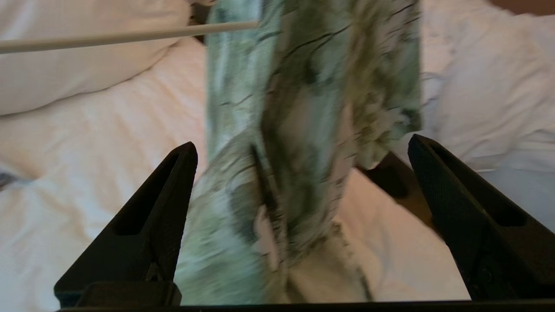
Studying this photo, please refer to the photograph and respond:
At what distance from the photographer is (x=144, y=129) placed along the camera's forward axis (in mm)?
584

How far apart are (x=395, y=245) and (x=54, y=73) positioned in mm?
736

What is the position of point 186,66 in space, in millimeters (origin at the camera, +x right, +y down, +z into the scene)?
(-261, -273, 806)

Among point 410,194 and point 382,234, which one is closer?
point 382,234

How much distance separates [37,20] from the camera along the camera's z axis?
1.800 ft

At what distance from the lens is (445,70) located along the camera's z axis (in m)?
0.778

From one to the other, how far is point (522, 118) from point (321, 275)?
659mm

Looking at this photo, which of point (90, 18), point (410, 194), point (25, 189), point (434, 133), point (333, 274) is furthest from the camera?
point (410, 194)

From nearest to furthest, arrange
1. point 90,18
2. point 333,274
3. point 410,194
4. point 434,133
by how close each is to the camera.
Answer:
1. point 333,274
2. point 90,18
3. point 434,133
4. point 410,194

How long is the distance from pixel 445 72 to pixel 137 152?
806mm

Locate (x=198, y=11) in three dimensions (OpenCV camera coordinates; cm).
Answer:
(-34.9, -66.2, 123.6)

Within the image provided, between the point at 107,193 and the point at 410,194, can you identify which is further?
the point at 410,194

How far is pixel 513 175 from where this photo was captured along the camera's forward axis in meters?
0.711

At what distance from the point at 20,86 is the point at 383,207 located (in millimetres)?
730

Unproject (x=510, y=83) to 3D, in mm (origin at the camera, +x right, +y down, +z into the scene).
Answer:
(574, -190, 677)

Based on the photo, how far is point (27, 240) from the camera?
1.284 feet

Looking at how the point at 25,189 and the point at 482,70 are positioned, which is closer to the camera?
the point at 25,189

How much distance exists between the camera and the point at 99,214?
428mm

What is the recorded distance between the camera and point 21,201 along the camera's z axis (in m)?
0.440

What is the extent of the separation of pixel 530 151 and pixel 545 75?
0.205m

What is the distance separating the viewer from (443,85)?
2.526ft

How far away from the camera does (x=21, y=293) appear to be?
34.1cm

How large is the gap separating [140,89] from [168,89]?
66 millimetres
